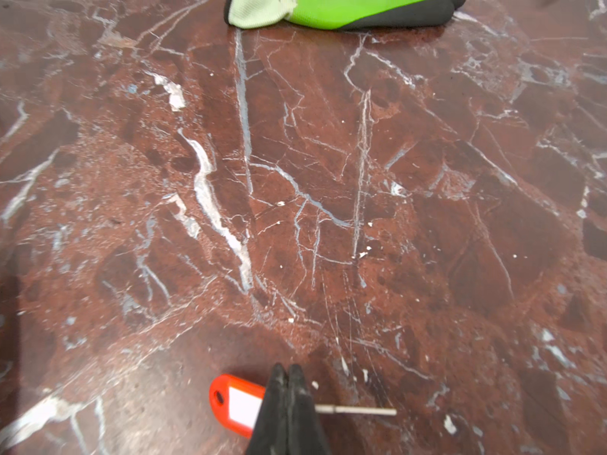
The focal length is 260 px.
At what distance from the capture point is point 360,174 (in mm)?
183

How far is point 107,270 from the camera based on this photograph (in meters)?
0.139

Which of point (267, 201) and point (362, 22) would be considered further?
point (362, 22)

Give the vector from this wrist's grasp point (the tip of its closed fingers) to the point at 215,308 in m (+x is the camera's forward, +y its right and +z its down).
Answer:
(0.043, -0.040, -0.009)

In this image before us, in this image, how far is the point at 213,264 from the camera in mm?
147

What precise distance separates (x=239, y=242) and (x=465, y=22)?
0.307 metres

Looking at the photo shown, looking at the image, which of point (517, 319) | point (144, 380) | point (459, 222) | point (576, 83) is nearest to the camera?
point (144, 380)

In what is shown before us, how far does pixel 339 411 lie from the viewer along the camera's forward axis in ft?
0.406

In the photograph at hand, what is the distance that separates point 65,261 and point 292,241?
134mm

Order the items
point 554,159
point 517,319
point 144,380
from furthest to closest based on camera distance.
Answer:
point 554,159, point 517,319, point 144,380

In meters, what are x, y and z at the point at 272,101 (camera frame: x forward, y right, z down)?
(0.206, -0.026, -0.096)

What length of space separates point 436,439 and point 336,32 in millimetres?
298

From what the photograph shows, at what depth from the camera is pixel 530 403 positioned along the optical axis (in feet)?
0.440

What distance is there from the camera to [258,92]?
20.9 cm

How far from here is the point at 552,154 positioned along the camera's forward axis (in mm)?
205

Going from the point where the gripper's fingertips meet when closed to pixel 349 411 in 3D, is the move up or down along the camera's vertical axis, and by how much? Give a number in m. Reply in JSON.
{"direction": "down", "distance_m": 0.031}

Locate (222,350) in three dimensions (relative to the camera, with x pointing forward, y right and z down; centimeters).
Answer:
(12.9, -4.2, 5.9)

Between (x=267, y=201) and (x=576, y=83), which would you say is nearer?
(x=267, y=201)

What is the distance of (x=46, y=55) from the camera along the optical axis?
0.683 ft

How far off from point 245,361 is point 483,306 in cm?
13.4

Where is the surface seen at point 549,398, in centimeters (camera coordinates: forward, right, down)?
(13.6, 12.1, 7.9)

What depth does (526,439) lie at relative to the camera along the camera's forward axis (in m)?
0.128

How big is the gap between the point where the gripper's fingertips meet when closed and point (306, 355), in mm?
41

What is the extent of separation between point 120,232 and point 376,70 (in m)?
0.234

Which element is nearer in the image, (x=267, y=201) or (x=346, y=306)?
(x=346, y=306)

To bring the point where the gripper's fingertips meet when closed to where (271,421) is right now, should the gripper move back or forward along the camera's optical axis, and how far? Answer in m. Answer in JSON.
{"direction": "back", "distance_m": 0.029}

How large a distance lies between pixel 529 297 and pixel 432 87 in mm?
166
